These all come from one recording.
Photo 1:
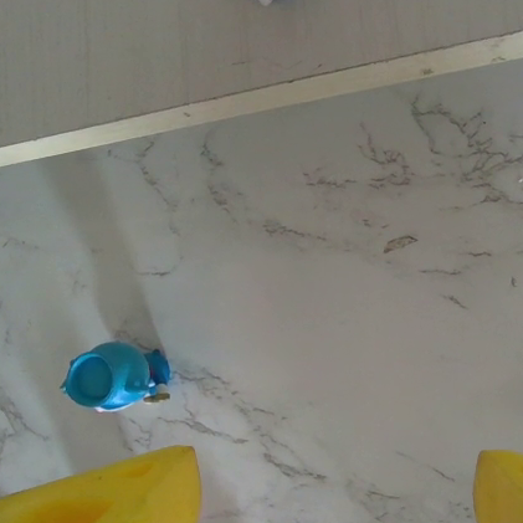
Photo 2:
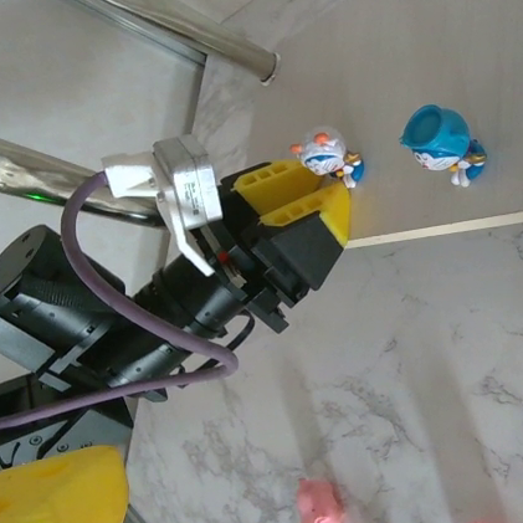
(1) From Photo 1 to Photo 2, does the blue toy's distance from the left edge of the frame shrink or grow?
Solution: Grow.
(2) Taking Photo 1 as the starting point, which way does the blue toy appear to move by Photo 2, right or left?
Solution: Right.
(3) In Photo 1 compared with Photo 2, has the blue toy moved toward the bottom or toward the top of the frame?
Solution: Toward the bottom.
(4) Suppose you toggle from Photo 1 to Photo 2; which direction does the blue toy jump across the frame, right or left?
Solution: Right.
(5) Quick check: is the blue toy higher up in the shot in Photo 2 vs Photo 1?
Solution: Yes.
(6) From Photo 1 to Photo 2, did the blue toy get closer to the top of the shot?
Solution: Yes.
